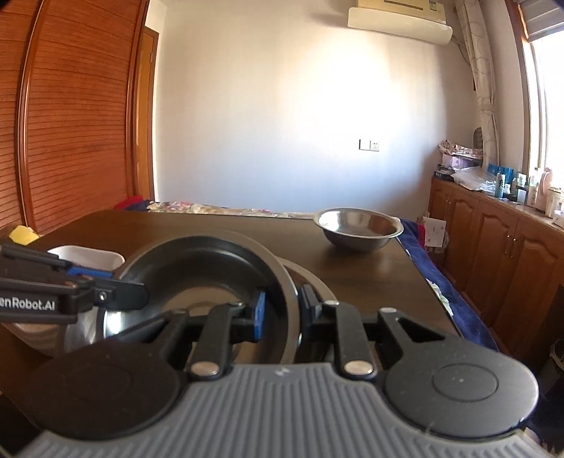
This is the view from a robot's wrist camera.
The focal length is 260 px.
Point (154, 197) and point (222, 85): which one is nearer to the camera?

The nearer one is point (222, 85).

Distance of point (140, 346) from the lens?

Point (140, 346) sits about 6 centimeters away.

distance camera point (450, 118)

174 centimeters.

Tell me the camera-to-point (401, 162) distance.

I'd estimate 194 centimeters.

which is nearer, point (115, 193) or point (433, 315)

Should be point (433, 315).

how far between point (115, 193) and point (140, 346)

140 centimeters or so.

